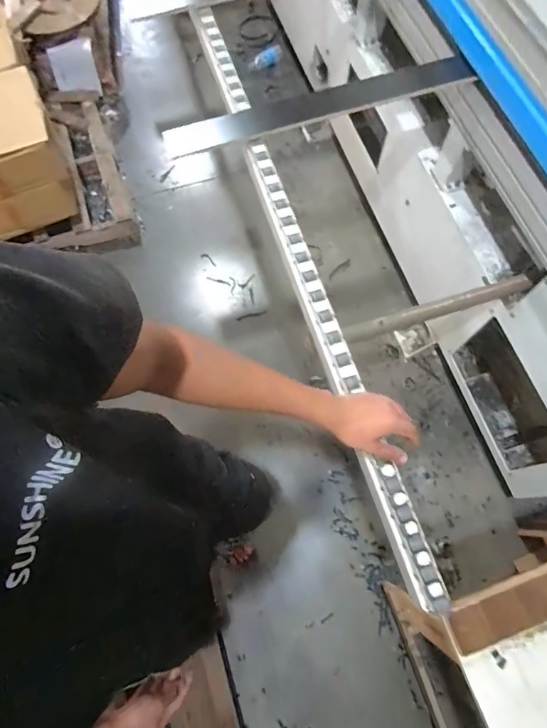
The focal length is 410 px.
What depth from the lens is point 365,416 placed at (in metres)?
0.620

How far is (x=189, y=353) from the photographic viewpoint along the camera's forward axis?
495 millimetres

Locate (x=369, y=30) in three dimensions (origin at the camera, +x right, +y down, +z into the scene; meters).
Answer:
(0.334, -1.160, 1.438)

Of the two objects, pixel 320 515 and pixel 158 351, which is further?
pixel 320 515

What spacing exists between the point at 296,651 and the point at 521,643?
0.920 m

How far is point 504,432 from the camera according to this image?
1.456 m

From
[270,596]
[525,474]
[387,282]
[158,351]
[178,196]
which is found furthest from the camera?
[178,196]

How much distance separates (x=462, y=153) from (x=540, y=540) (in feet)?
4.031

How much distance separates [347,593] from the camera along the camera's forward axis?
1.416 meters

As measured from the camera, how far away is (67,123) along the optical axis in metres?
2.023

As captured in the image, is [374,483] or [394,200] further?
[394,200]

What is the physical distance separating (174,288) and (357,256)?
840 mm

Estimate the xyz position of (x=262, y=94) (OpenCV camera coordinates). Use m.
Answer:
(-0.056, -1.406, 2.154)

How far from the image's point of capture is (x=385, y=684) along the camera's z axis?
133.7cm

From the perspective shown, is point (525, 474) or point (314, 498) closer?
point (525, 474)

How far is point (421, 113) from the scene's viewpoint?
4.673 ft

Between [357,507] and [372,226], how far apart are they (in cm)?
123.0

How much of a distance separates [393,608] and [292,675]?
16.73 inches

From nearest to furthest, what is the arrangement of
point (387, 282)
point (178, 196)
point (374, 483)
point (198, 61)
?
point (374, 483)
point (387, 282)
point (178, 196)
point (198, 61)

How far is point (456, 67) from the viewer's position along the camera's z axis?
987 mm

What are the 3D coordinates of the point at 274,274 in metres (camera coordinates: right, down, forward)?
(0.003, -0.383, 1.755)

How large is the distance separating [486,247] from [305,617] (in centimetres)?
133.2

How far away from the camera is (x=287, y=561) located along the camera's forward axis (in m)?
1.473
